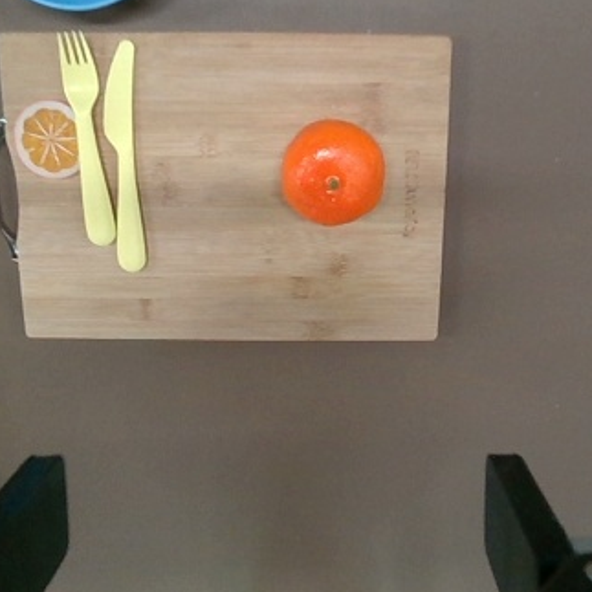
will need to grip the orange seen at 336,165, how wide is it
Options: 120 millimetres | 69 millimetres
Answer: 69 millimetres
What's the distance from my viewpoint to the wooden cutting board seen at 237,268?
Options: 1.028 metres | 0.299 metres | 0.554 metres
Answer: 0.554 metres
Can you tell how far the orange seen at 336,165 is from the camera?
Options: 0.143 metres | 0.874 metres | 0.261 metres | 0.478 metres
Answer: 0.478 metres
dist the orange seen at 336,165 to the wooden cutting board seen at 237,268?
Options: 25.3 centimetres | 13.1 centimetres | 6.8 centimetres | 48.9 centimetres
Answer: 13.1 centimetres
